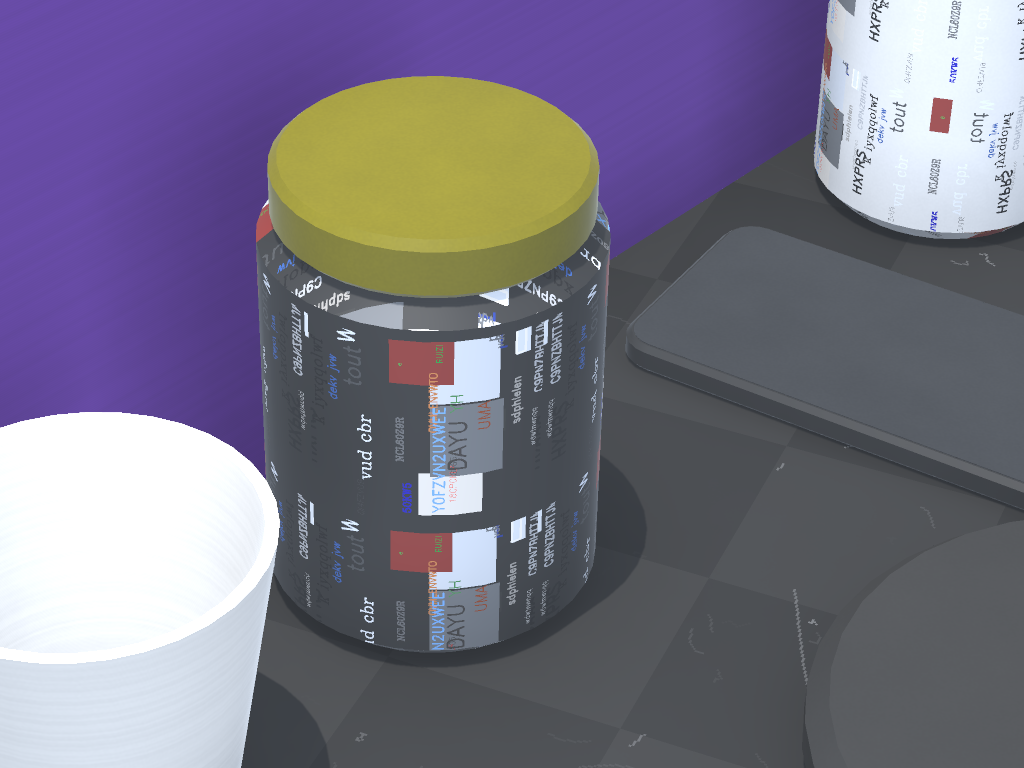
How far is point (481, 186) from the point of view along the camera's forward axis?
23.32 inches

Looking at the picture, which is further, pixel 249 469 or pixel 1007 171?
pixel 1007 171

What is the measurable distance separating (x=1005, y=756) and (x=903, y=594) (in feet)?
0.185

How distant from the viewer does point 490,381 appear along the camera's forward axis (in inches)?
23.35

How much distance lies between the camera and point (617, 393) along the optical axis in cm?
73.0

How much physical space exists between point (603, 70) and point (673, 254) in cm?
7.0

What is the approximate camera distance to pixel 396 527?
0.615 meters

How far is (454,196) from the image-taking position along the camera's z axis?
0.589 m

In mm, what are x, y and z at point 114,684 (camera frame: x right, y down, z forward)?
(-77, 59, 530)

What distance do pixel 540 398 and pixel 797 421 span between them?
5.24 inches

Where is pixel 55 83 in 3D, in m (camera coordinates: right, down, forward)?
(-0.097, -0.064, 0.581)

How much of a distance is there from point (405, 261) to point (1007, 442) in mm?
200

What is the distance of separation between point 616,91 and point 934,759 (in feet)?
0.769

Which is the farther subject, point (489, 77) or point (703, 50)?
point (703, 50)

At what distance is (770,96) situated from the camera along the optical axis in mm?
815

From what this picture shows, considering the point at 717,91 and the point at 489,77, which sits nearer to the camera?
the point at 489,77

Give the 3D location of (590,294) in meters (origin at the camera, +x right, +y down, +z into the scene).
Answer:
(0.017, -0.020, 0.602)

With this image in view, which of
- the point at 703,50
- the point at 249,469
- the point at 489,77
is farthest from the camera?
the point at 703,50

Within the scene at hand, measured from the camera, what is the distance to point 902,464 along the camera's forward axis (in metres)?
0.706

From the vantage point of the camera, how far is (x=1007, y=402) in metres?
0.716

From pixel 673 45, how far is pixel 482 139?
0.167m

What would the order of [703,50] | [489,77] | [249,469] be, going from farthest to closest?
1. [703,50]
2. [489,77]
3. [249,469]

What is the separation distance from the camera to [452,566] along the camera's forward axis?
0.621m
